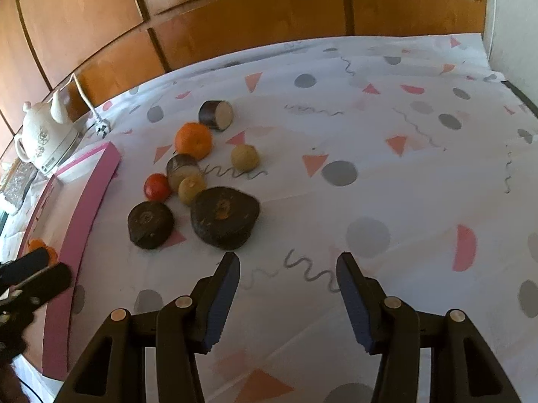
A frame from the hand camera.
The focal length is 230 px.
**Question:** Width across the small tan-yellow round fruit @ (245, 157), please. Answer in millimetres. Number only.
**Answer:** 25

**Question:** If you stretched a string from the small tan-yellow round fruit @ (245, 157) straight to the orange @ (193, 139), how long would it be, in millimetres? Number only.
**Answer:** 64

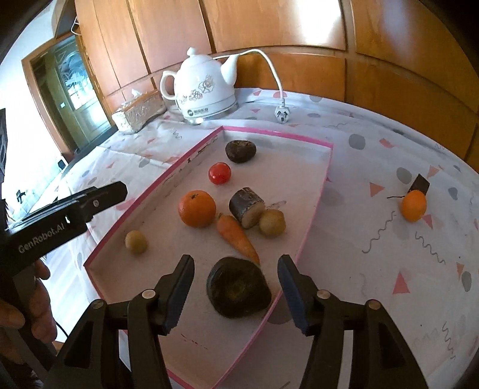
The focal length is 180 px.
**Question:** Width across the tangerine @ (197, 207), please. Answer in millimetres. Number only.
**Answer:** 39

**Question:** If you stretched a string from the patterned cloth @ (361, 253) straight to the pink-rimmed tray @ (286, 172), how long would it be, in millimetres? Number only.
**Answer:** 135

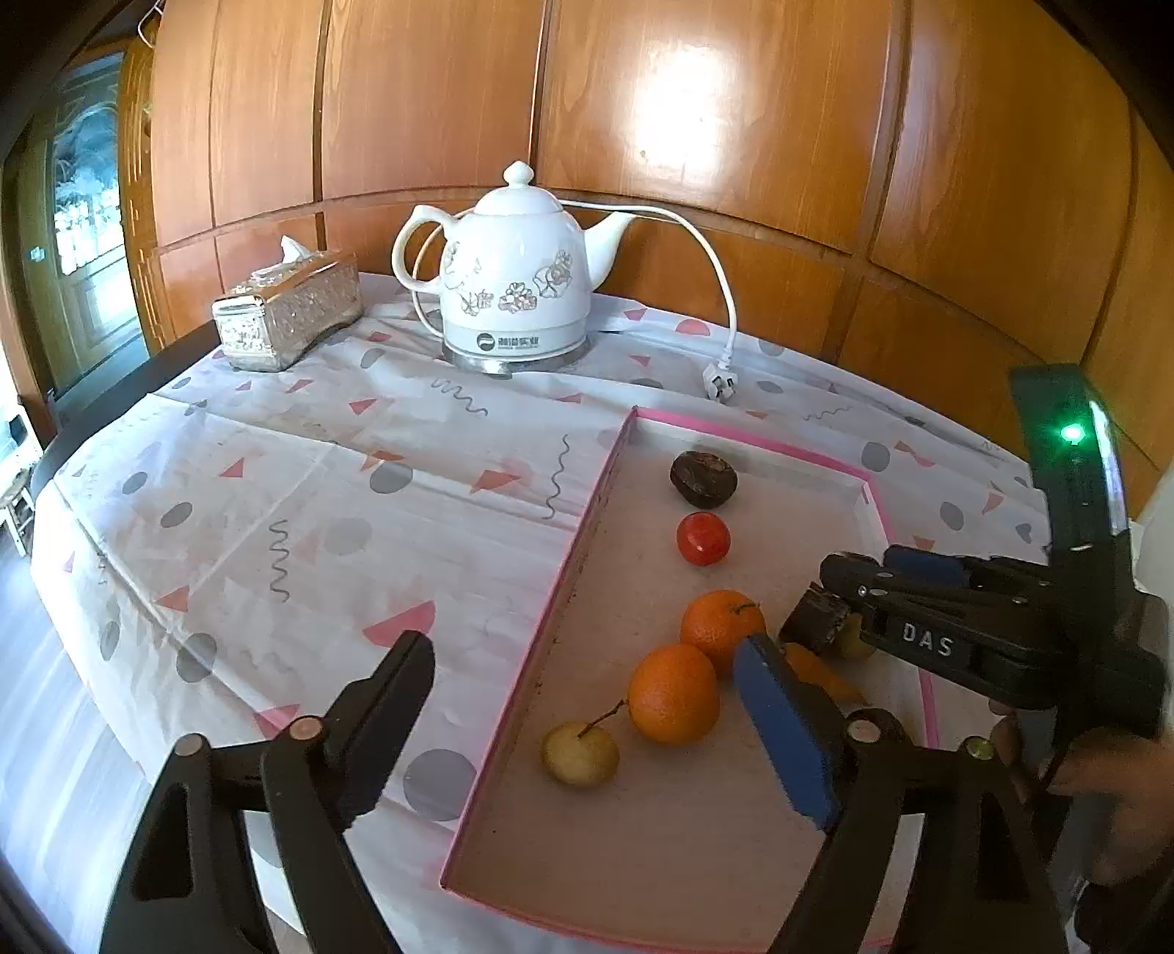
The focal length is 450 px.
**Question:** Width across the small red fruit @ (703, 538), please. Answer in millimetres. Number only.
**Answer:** 29

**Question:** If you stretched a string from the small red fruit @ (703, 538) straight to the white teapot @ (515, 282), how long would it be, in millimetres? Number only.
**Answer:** 263

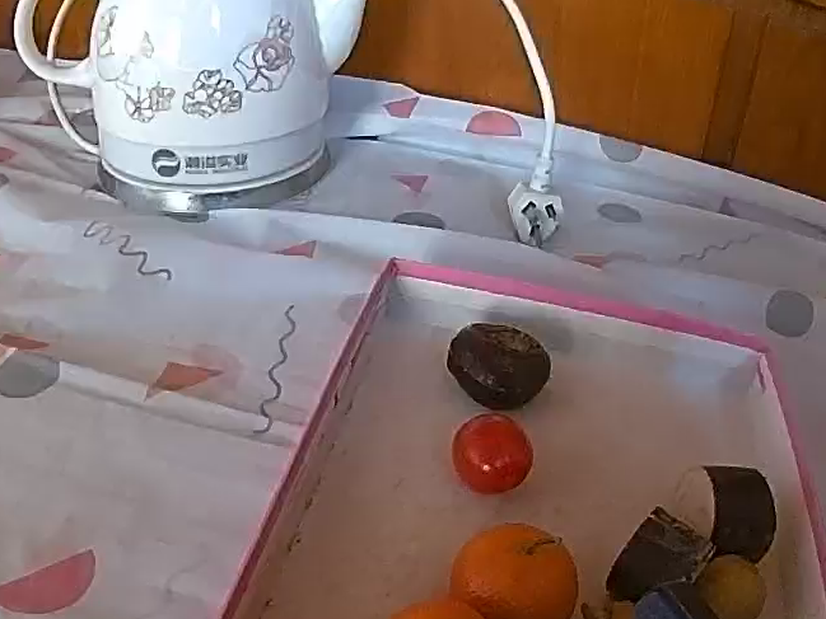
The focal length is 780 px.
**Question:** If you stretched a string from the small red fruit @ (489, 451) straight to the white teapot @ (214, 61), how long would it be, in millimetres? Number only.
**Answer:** 263

